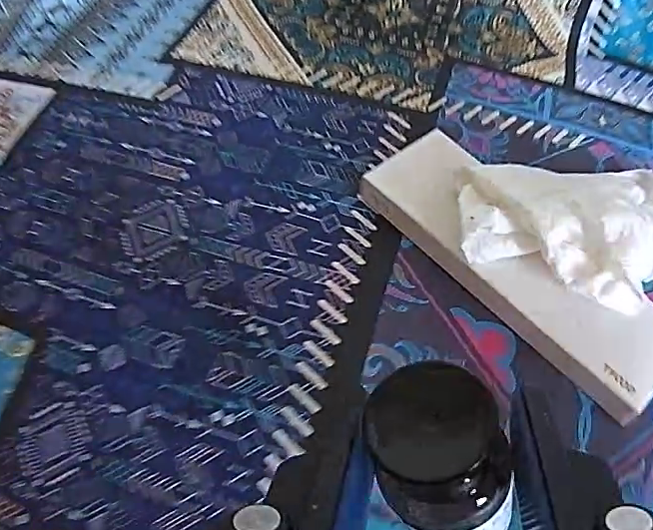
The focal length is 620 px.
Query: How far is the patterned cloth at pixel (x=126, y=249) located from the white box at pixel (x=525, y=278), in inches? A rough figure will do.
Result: 7
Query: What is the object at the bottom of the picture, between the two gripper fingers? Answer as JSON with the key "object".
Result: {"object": "dark jar with a black lid"}
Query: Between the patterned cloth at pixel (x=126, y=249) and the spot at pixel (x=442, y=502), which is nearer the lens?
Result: spot at pixel (x=442, y=502)
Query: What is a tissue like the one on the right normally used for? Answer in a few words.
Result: wiping or blowing your nose
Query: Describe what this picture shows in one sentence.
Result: A gripper is around a dark jar with a black lid, next to a long white box with a crumpled tissue on it, all over a colourful patchwork-patterned cloth.
